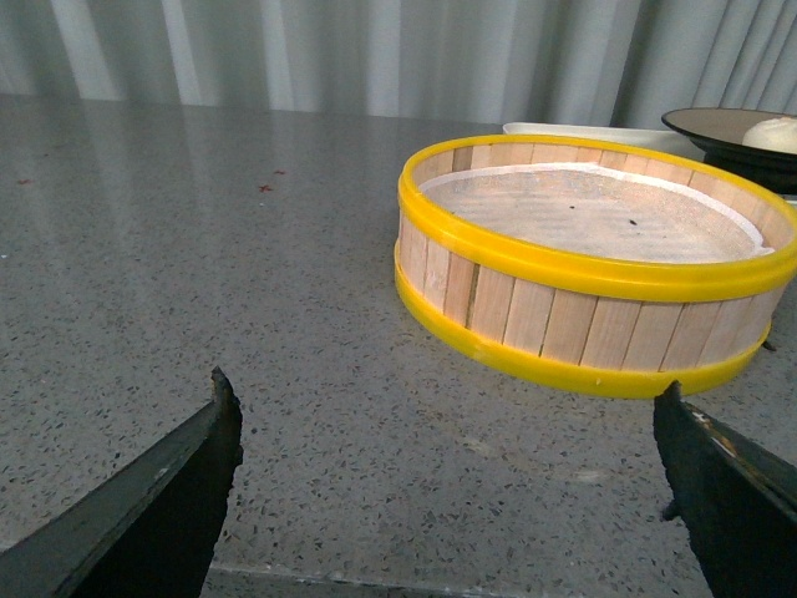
> From the wrist camera, does the yellow-rimmed wooden steamer basket seen at (557, 317) show up left or right of the gripper?
(a) left
(b) right
(b)
> How far ahead of the fingertips, in the direction they point, is the yellow-rimmed wooden steamer basket seen at (557, 317)?
(a) 20.8 cm
(b) 5.4 cm
(c) 10.6 cm
(d) 2.7 cm
(c)
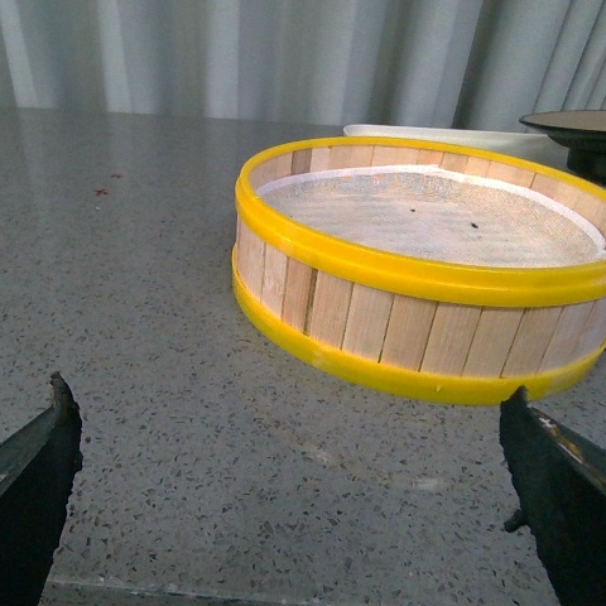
> From the wrist camera, does the yellow-rimmed wooden steamer basket seen at (433, 328) show up left or right of the gripper?
(a) left
(b) right
(b)
> How far ahead of the fingertips, in the direction they point, is the yellow-rimmed wooden steamer basket seen at (433, 328)?
(a) 4.6 cm
(b) 6.8 cm
(c) 10.0 cm
(c)
